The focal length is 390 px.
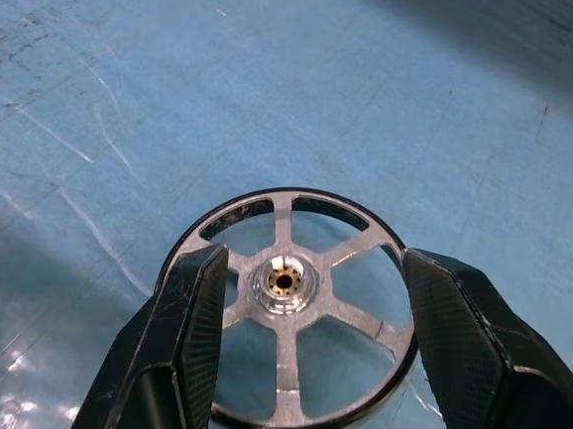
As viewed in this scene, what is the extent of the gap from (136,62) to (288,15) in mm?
114

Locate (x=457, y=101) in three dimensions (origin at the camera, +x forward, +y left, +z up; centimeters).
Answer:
(25.8, -11.1, 7.4)

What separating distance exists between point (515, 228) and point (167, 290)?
0.638 ft

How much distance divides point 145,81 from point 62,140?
0.176 feet

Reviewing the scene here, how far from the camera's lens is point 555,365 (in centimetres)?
6.1

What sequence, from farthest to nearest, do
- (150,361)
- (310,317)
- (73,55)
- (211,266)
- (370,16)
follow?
(370,16) → (73,55) → (310,317) → (211,266) → (150,361)

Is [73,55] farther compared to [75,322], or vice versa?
[73,55]

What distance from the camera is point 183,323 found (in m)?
0.07

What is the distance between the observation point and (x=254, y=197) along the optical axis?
14.3cm

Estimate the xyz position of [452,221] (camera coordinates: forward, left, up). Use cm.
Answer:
(19.7, -8.2, -0.4)

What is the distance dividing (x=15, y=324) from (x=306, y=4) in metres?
0.26

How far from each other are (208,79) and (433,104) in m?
0.14

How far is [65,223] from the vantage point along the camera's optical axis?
0.15 metres

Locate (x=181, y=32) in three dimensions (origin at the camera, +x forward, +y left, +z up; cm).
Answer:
(22.6, 6.1, 10.7)

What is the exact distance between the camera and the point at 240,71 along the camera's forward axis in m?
0.22

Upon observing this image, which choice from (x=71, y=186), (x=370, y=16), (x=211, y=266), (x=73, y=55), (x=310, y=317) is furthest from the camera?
(x=370, y=16)

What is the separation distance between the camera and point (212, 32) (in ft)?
0.76

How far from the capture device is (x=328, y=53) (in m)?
0.25

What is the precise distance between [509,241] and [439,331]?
5.61 inches

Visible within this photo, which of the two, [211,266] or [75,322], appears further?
[75,322]

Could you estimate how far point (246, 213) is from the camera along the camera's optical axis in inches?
5.69

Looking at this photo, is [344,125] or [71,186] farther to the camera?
[344,125]

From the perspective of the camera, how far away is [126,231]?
149mm
